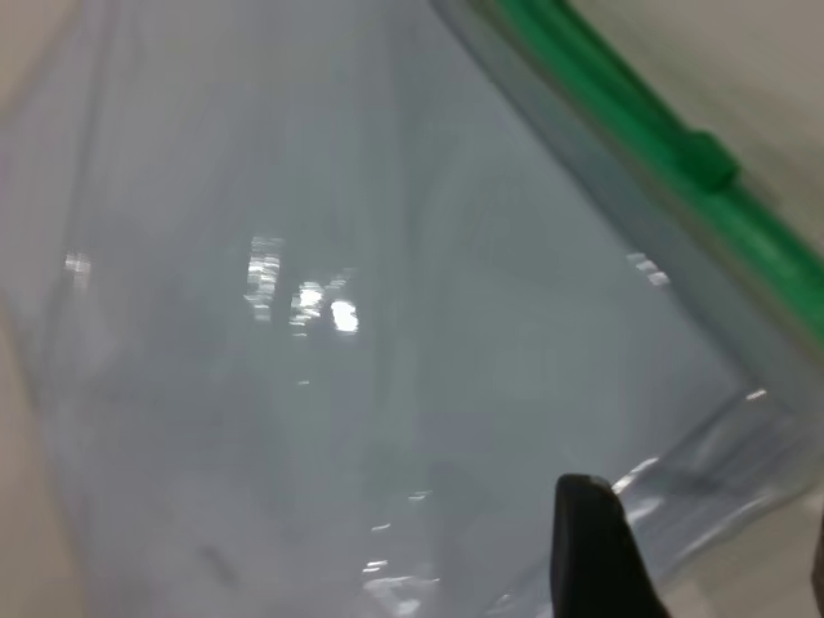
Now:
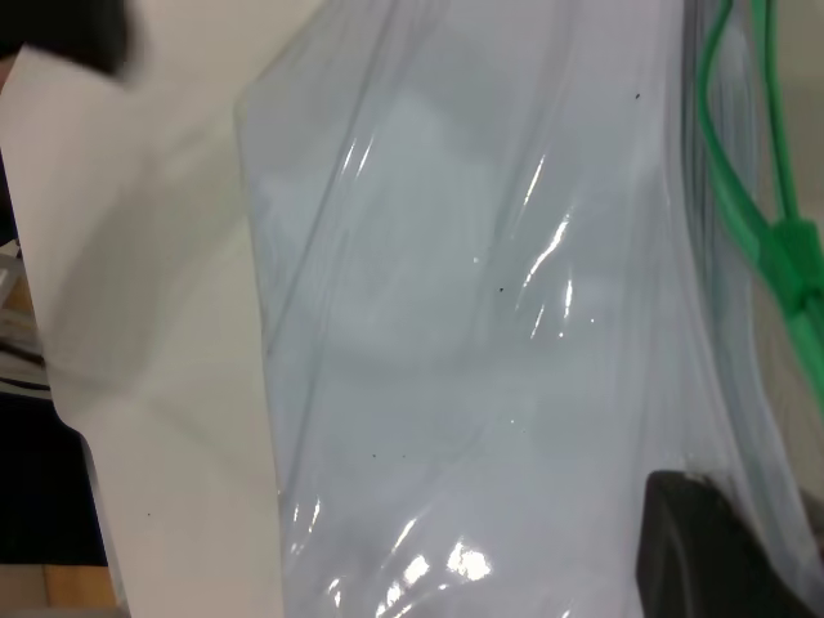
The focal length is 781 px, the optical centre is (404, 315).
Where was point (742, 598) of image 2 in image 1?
on the gripper
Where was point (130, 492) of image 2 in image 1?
out of view
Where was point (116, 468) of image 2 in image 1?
out of view
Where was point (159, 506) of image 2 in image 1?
out of view
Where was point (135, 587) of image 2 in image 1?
out of view
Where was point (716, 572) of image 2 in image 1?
on the gripper
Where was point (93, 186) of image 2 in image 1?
out of view
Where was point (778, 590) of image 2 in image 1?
on the gripper
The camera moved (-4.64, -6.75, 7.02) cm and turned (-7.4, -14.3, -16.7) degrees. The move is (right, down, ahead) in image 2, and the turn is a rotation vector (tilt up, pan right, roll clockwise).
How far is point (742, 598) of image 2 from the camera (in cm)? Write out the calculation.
Match in image 1: it moves with the camera, so can't triangulate
Estimated depth ≈ 8.9 cm
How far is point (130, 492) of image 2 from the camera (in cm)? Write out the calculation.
Match in image 1: out of view, so can't triangulate
Estimated depth ≈ 37.1 cm
